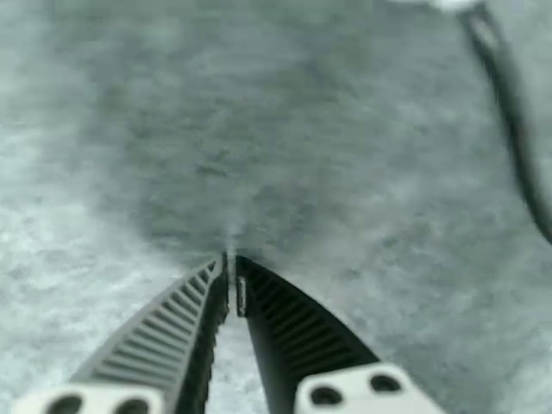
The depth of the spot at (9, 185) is 0.110 m.
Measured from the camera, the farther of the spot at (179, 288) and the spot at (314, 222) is the spot at (314, 222).
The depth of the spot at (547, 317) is 0.143 m.
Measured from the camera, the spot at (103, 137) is 0.112 m away.
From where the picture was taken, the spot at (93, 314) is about 0.127 m away.
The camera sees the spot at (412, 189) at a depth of 0.127 m.
